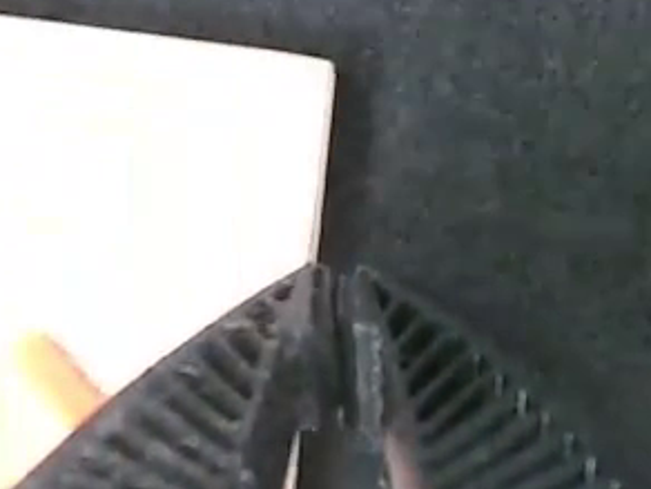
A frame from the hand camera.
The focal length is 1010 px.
How far away does pixel 170,329 sit from the point where this was shot?
A) 13.1 cm
B) 8.2 cm
Answer: A
Work out how far pixel 489,202 is from the camera's viewpoint.
A) 58.2 cm
B) 12.5 cm
C) 26.9 cm
Answer: B
Give me the range from the camera to pixel 161,400.
A) 17.8 cm
B) 10.6 cm
Answer: B
What's the camera depth reading for pixel 30,434?
A) 7.0 cm
B) 13.1 cm
C) 3.8 cm
D) 2.0 cm
Answer: B
Depth-wise, how much farther is pixel 317,351 than pixel 112,472?
A) 5.1 cm
B) 10.9 cm
C) 2.4 cm
Answer: C
